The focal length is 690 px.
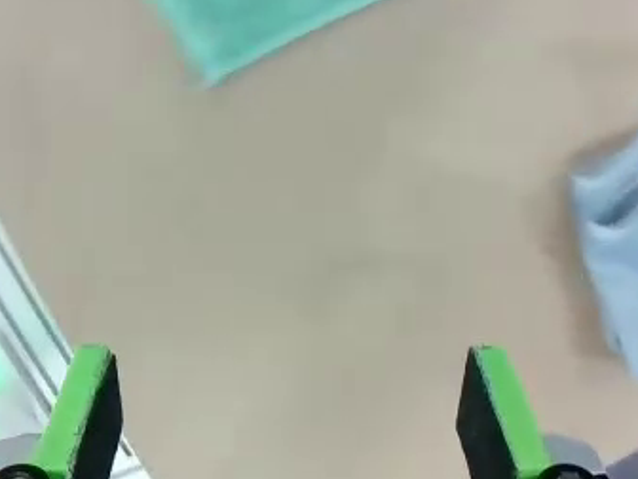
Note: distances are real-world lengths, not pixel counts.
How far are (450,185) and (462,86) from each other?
0.066 m

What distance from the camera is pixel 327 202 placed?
1.463 feet

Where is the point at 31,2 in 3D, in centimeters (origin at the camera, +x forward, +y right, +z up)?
(39.0, -18.0, 14.8)

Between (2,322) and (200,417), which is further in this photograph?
(2,322)

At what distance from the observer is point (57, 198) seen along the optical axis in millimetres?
425

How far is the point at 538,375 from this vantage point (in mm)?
501

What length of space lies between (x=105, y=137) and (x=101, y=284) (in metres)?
0.099

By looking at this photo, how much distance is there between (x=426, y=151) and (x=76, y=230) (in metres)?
0.235

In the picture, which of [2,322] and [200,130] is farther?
[2,322]

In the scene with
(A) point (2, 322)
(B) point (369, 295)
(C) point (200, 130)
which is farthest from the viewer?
(A) point (2, 322)

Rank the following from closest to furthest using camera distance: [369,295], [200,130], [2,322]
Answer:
[200,130], [369,295], [2,322]

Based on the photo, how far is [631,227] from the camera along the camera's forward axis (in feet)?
1.469

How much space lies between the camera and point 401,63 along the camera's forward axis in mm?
427

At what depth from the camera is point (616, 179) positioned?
1.480 feet

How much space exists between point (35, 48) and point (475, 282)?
0.333 m

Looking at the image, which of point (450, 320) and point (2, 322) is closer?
point (450, 320)

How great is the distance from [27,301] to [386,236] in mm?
342

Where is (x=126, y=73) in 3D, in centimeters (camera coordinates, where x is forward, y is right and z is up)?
(40.9, -12.0, 10.3)

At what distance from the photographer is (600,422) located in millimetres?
523

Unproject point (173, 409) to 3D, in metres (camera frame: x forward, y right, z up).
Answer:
(0.475, -0.102, -0.122)

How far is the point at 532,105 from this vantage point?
44.4 cm

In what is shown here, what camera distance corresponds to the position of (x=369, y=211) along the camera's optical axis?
45.1 centimetres

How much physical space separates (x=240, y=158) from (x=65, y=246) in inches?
5.13
